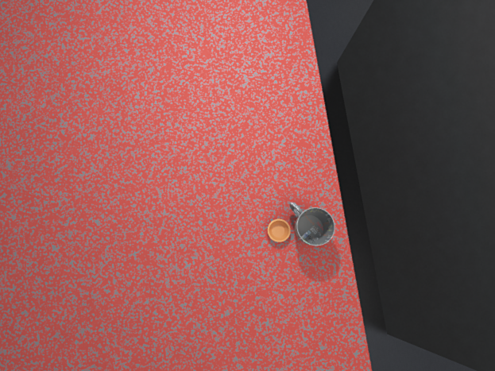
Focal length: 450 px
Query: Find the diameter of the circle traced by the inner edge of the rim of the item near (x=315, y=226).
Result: about 3 in
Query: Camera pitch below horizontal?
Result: about 79°
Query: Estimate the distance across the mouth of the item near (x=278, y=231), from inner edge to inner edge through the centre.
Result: about 2 in
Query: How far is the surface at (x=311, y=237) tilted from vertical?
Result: about 89°
